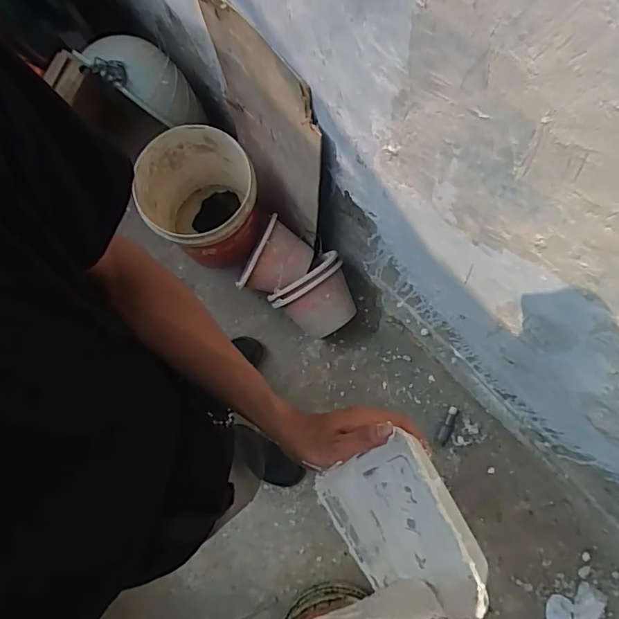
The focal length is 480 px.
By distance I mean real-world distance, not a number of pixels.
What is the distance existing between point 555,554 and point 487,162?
134.8 centimetres

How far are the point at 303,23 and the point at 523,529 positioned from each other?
1513mm

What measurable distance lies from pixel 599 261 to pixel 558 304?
6.43 inches

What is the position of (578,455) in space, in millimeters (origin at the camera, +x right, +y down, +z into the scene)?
(699, 381, 1253)

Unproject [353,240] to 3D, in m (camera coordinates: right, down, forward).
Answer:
(0.134, -0.210, 1.466)

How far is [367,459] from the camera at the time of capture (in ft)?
1.615

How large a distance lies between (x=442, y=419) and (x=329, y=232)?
27.80 inches

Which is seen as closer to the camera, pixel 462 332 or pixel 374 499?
pixel 374 499

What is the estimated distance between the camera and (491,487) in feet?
5.014

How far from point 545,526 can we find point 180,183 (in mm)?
1570

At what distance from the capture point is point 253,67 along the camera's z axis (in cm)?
108.2

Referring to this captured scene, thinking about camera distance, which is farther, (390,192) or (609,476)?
(609,476)

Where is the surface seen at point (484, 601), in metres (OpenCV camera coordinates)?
(0.147, 0.246, 0.406)

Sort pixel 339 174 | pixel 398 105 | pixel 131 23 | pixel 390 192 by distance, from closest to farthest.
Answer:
1. pixel 398 105
2. pixel 390 192
3. pixel 339 174
4. pixel 131 23

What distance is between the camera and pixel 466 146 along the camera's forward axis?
27.61 inches

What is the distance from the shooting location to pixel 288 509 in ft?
4.985

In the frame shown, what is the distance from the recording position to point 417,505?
471 mm

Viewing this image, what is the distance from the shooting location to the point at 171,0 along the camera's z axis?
1.198m

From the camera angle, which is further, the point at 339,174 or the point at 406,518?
the point at 339,174

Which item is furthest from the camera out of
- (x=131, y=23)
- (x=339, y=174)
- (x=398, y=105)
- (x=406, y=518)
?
(x=131, y=23)

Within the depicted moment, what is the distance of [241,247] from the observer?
161.5 centimetres

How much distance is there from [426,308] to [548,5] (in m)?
0.964

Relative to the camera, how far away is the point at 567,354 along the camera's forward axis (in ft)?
2.960
